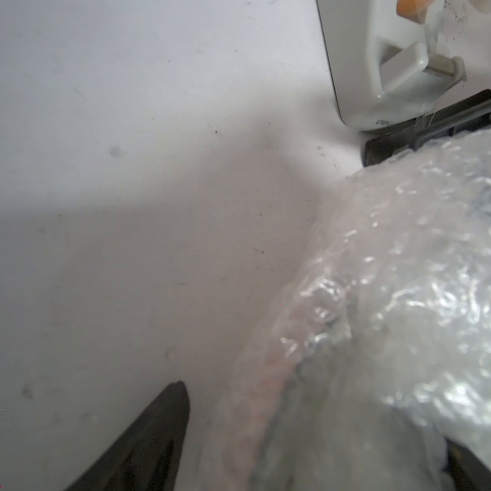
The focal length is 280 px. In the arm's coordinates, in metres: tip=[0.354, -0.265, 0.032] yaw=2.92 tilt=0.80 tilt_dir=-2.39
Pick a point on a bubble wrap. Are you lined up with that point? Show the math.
Bubble wrap: at (382, 394)
Going straight down, the gripper lands at: (259, 379)
Error right in the picture: about 0.009 m
Error up in the picture: about 0.009 m, after correcting for the viewing angle (in raw pixels, the point is below the landing spot)
Picture right, in the arm's axes = (cos(yaw), sin(yaw)) = (cos(2.92), sin(2.92)) = (-0.976, 0.220)
Picture up, in the arm's axes = (-sin(yaw), cos(yaw)) = (-0.220, -0.976)
Move = error right * picture right + error up * picture up = 0.009 * (-0.976, 0.220) + 0.009 * (-0.220, -0.976) = (-0.011, -0.007) m
Target = tip + move = (0.354, -0.265) + (-0.011, -0.007) = (0.343, -0.272) m
Distance to move = sqrt((-0.011)^2 + (-0.007)^2) = 0.013 m
Lined up (within 0.02 m)? 0.013 < 0.02, so yes
